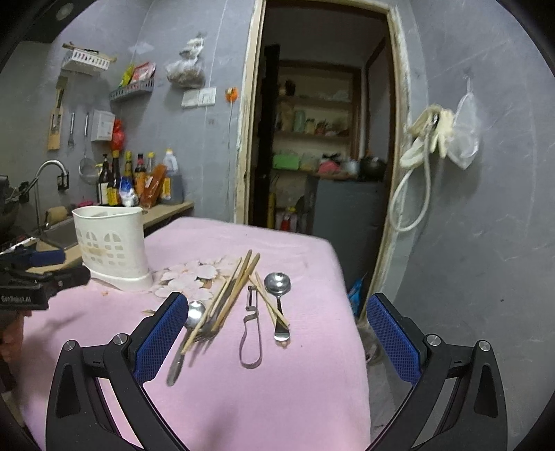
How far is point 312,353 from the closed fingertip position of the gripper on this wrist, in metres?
0.13

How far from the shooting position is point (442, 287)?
0.58 meters

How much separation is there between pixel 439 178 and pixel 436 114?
26.2 centimetres

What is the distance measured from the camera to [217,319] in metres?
0.26

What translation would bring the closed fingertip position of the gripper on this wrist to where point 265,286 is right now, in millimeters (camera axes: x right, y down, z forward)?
(-18, 51, 209)

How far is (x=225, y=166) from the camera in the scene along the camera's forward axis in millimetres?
893

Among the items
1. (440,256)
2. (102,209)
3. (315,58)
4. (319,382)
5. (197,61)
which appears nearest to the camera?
(319,382)

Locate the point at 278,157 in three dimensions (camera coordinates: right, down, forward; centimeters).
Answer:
(2.9, -71.4, 196.5)

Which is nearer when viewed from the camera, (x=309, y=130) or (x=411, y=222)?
(x=411, y=222)

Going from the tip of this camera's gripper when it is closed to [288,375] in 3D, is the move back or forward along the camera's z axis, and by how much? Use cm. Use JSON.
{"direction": "forward", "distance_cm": 5.1}

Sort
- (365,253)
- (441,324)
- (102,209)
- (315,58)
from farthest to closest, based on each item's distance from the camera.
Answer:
(315,58)
(365,253)
(441,324)
(102,209)

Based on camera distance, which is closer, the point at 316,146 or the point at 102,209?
the point at 102,209

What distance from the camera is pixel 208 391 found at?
15.3cm

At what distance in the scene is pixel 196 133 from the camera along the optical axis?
33.61 inches

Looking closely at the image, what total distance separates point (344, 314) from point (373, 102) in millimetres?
1905

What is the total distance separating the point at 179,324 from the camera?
0.09 meters

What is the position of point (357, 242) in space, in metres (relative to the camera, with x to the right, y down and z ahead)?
(0.528, 0.068, 1.310)

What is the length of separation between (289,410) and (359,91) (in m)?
2.34

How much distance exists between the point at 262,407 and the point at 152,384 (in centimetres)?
10.9

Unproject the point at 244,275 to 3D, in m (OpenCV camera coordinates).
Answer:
(-0.054, 0.076, 0.362)

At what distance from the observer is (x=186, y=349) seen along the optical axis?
0.632 ft

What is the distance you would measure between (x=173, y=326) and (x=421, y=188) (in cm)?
102.9

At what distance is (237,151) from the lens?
2.857 ft

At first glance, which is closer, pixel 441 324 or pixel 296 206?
pixel 441 324

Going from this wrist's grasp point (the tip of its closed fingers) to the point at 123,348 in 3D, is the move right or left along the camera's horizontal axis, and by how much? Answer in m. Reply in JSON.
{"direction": "left", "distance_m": 0.058}

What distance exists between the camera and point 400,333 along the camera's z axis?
0.07 m

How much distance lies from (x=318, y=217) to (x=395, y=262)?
0.54 meters
